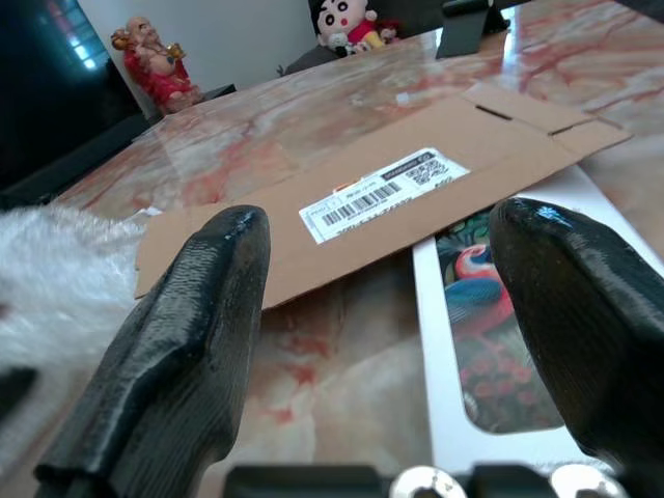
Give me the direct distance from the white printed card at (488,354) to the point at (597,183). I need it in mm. 163 millimeters
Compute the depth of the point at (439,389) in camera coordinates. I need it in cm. 16 centimeters
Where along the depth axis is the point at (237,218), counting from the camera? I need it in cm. 8 centimeters
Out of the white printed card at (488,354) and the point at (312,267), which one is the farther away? the point at (312,267)
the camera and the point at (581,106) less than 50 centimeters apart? yes
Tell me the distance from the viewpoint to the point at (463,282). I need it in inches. 8 inches
